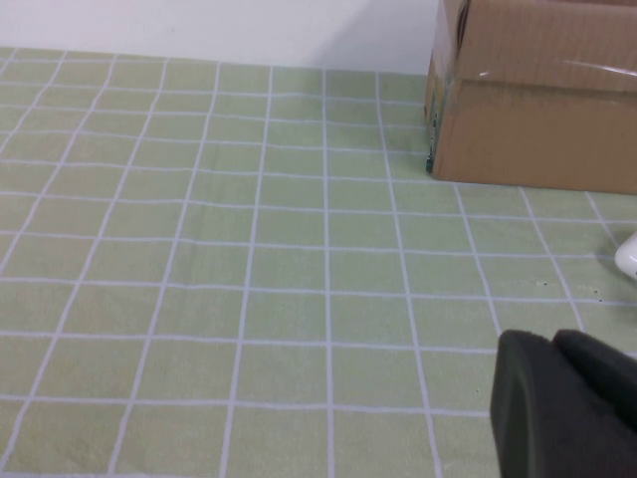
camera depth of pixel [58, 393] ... 30.9 cm.
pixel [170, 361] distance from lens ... 32.6 cm.
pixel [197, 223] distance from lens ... 41.3 cm.
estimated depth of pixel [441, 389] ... 31.9 cm.
